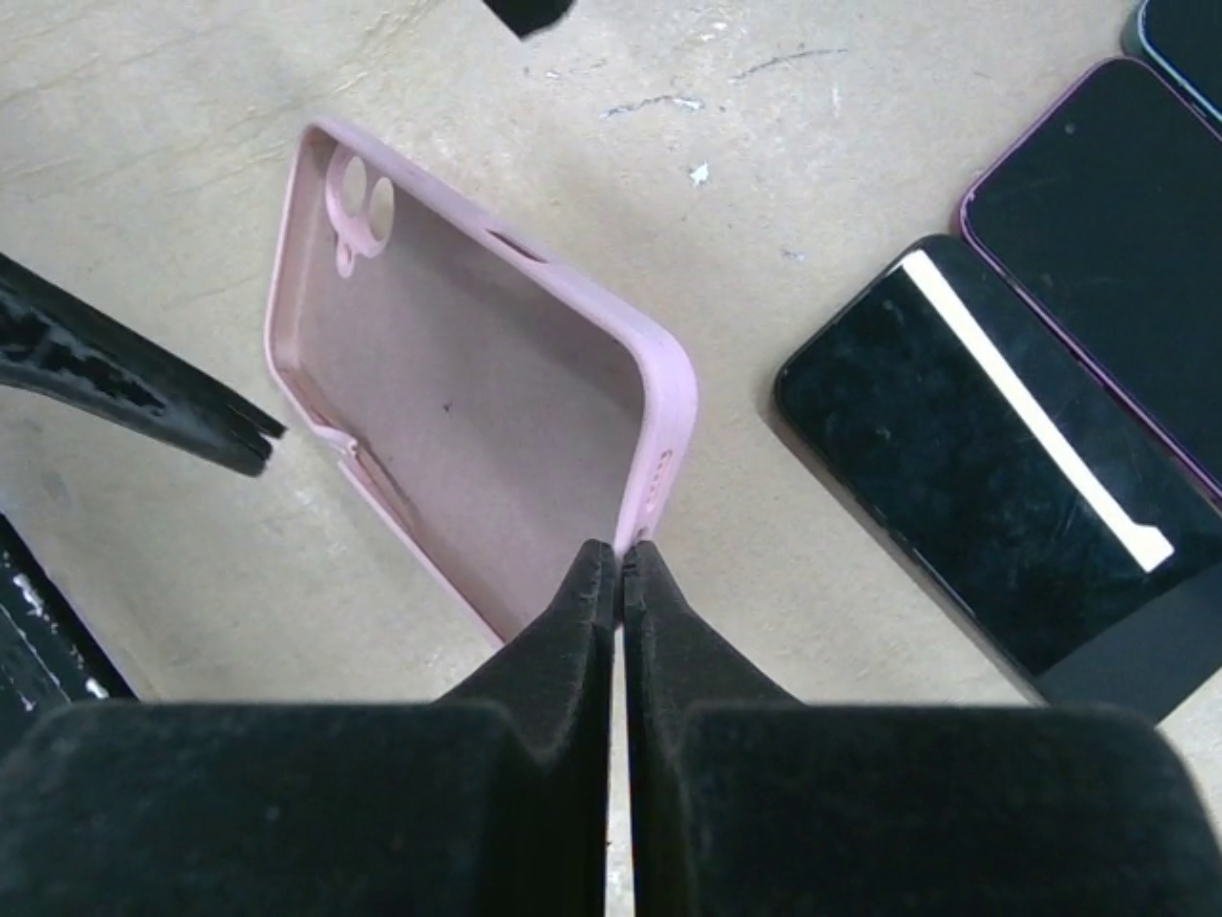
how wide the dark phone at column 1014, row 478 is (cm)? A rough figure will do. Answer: Roughly 7 cm
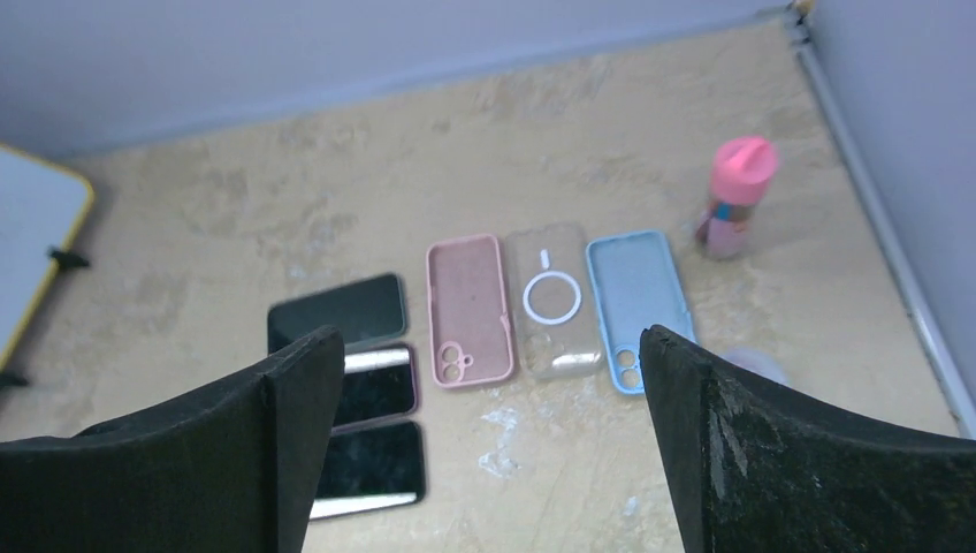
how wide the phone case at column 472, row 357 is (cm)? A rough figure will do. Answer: Roughly 8 cm
